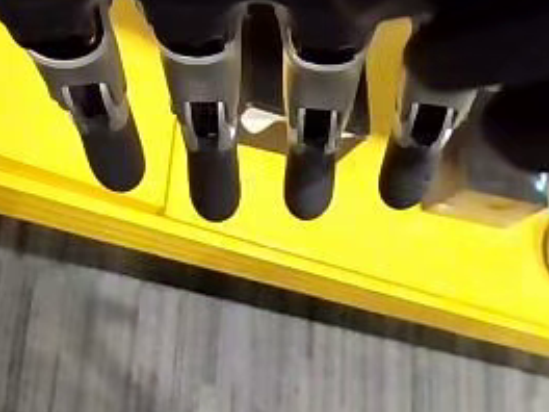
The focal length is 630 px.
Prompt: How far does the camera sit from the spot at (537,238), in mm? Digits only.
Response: 612

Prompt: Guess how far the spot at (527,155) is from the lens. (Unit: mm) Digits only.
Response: 66

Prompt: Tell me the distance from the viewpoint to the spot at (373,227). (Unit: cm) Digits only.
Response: 52.2

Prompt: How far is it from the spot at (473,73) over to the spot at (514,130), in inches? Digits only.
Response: 0.3

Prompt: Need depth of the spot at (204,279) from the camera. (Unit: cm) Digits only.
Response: 69.2

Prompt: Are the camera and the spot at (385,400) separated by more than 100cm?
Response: nope

